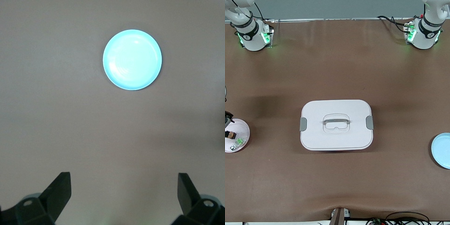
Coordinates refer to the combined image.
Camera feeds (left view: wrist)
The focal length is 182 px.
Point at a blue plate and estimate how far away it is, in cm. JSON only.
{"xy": [132, 60], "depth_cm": 58.6}
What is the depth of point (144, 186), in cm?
65.6
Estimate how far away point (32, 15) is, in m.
0.578
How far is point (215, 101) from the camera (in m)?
0.602
